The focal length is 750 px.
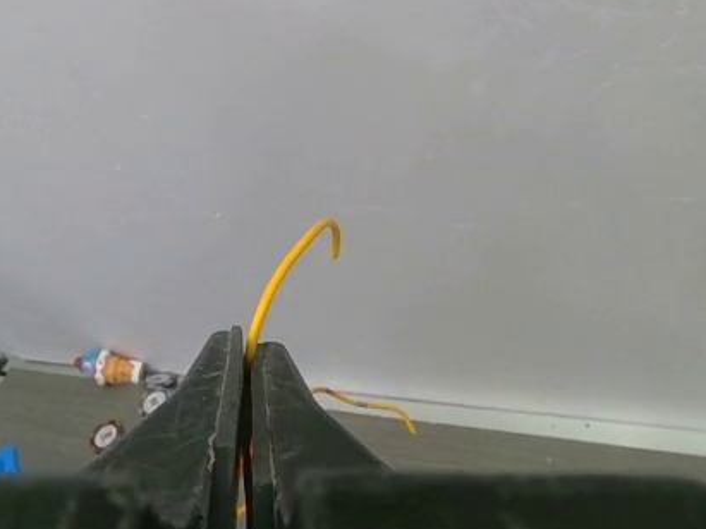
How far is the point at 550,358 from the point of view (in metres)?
0.594

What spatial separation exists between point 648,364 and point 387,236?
21.2 cm

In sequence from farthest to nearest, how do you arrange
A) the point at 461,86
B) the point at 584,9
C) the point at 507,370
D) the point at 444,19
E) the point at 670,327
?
the point at 507,370, the point at 670,327, the point at 461,86, the point at 444,19, the point at 584,9

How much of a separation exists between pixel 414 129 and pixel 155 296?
1.159ft

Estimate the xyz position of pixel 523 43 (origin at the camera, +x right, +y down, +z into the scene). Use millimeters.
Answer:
(87, -115, 401)

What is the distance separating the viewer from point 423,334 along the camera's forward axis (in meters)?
0.620

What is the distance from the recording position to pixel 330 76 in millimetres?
450

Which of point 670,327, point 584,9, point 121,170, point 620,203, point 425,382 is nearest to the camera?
point 584,9

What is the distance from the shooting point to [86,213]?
0.637 m

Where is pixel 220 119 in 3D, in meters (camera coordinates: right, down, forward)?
(-0.091, -0.100, 0.503)

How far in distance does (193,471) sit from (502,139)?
0.399 metres

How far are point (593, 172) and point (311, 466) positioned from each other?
0.403 meters

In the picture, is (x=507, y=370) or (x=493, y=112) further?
(x=507, y=370)

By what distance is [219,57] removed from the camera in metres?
0.463

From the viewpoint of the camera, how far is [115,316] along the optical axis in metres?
0.766

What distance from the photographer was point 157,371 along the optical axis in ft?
2.703

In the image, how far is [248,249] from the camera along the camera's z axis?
1.986 ft

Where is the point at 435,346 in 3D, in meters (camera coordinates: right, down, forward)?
(0.066, 0.068, 0.630)

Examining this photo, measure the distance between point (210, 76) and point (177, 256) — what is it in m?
0.212

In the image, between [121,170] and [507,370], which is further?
[507,370]

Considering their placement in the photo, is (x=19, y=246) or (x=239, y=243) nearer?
(x=239, y=243)

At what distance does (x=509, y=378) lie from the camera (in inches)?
24.85

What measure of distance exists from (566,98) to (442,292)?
197 mm
